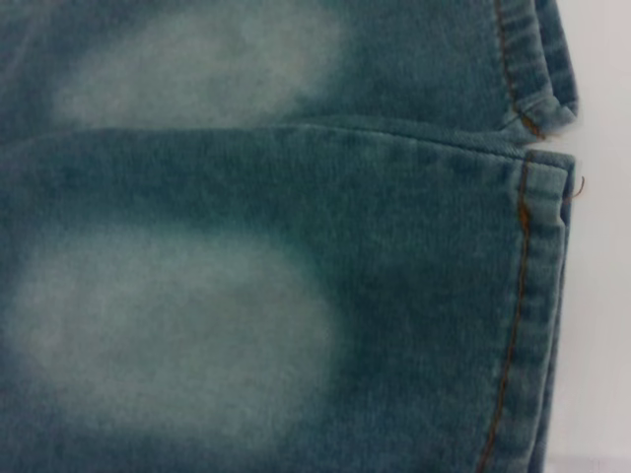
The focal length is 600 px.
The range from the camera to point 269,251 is 271 millimetres.
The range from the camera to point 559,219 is 237 millimetres.
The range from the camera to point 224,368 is 261 millimetres.
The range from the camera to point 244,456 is 247 millimetres.
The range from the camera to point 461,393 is 229 millimetres.
